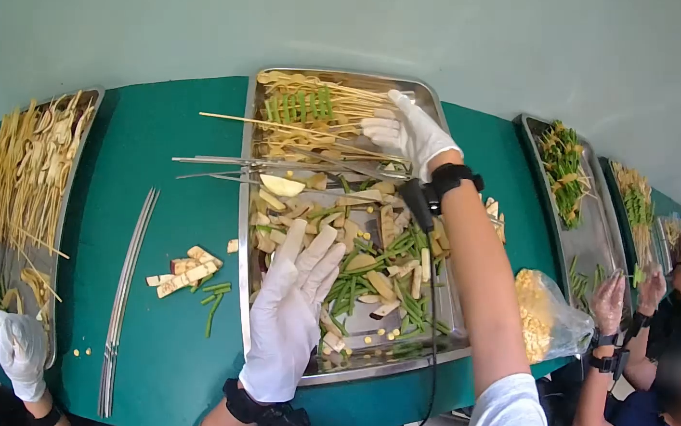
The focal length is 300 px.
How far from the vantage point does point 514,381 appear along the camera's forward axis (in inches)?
7.74

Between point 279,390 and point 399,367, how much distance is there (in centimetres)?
16.1

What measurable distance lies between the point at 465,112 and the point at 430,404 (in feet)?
2.033

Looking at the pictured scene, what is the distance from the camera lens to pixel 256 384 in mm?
252

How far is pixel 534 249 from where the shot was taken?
51.8 centimetres

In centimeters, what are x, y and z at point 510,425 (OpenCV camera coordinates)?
(14.2, 17.1, 16.7)

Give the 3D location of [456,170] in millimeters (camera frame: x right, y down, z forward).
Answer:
(139, -52, 337)

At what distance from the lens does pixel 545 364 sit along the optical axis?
1.397ft

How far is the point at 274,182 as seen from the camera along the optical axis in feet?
1.268

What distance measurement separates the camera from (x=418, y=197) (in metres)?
0.377

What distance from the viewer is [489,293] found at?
262 mm

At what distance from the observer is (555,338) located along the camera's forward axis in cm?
41.1

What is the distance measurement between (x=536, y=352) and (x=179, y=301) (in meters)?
0.585

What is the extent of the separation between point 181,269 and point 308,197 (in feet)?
0.684

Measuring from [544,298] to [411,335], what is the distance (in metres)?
0.276

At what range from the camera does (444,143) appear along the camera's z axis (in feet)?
1.155

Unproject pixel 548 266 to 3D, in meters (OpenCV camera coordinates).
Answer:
(0.438, 0.103, 0.504)
